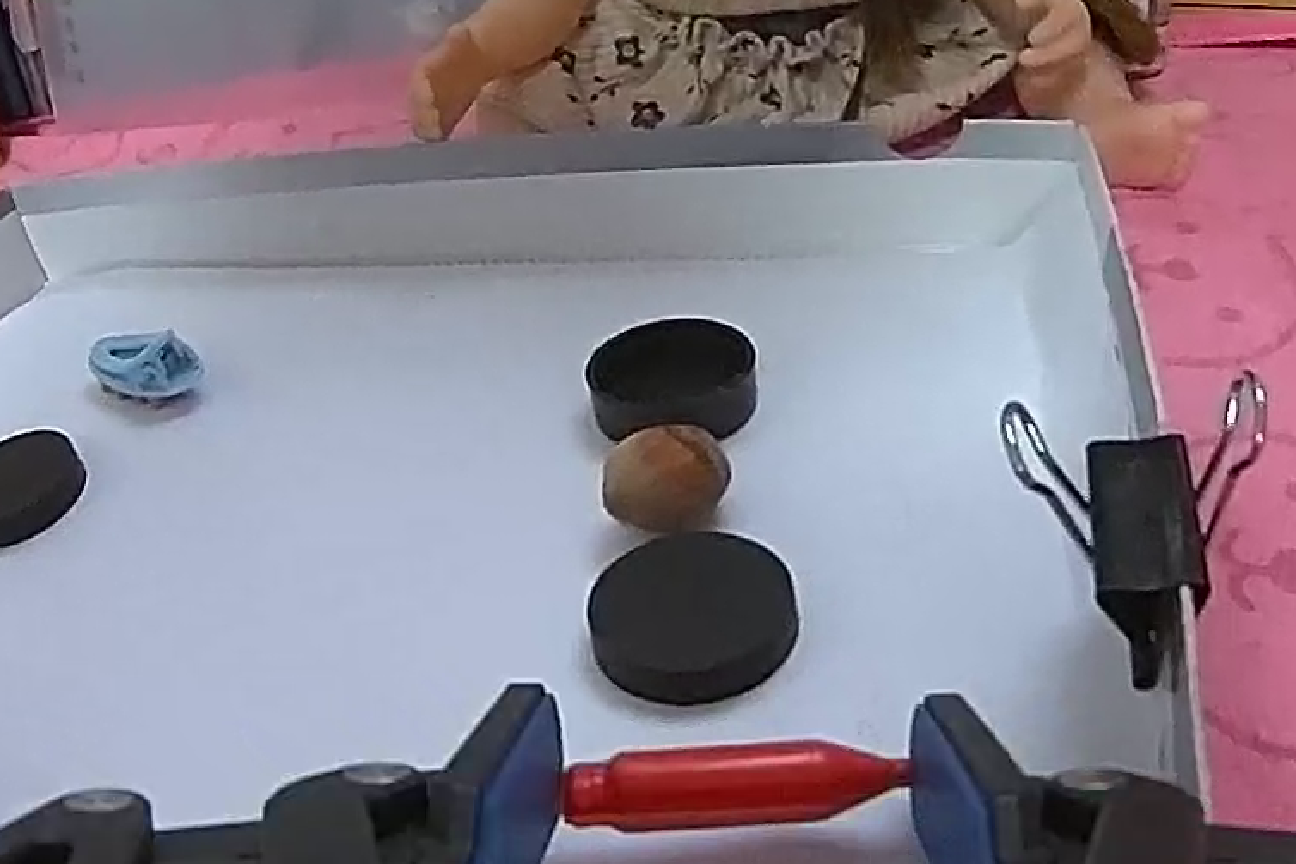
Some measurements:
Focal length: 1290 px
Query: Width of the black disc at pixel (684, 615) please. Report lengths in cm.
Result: 3.3 cm
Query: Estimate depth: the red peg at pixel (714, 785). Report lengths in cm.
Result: 15.4 cm
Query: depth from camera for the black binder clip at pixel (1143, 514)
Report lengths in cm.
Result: 17.2 cm
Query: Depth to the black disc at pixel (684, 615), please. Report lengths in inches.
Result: 7.9 in
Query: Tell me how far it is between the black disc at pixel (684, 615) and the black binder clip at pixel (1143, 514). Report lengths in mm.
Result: 73 mm
